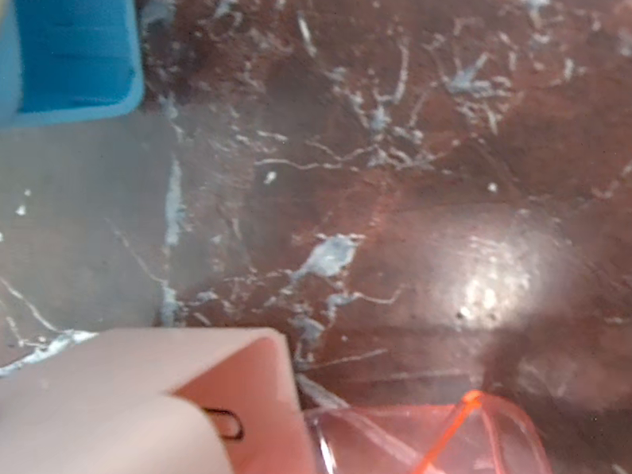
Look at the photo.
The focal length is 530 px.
Query: In terms of distance from the camera, does pixel column 102, row 126 exceed pixel column 618, row 398?
[a] No
[b] Yes
Result: b
Query: Quick one: pixel column 304, row 283 nearer the lens than pixel column 577, row 53?
[a] Yes
[b] No
Result: b
Query: i need the depth for pixel column 40, row 217
[a] 178 mm
[b] 388 mm
[c] 842 mm
Result: a
Query: Pixel column 551, row 157 — depth?
[a] 88 mm
[b] 25 mm
[c] 165 mm
[d] 46 mm
Result: a
Query: Depth reading at pixel column 162, row 448?
[a] 98 mm
[b] 247 mm
[c] 155 mm
Result: a
Query: Let me check the distance from pixel column 618, row 398 to pixel column 304, row 283.
[a] 33 mm
[b] 71 mm
[c] 156 mm
Result: b
